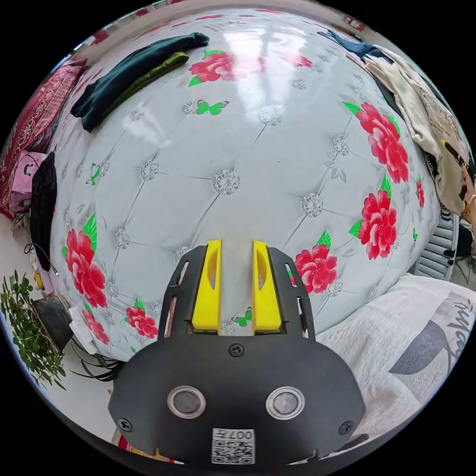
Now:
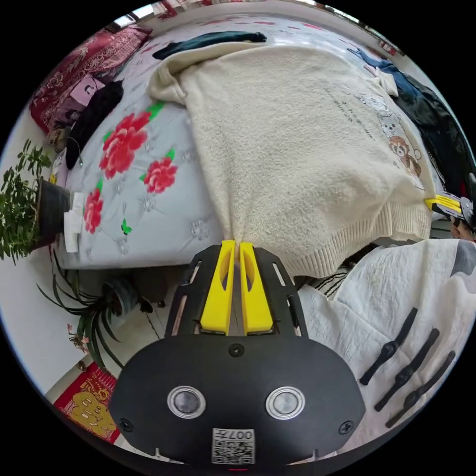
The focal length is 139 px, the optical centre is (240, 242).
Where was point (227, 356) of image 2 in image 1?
on the gripper
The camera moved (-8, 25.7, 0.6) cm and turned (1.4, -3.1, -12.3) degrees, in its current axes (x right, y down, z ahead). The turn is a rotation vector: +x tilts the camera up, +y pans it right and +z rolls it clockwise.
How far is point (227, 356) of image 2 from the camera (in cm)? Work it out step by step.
Match in image 1: it moves with the camera, so can't triangulate
Depth by eye ≈ 4.4 cm
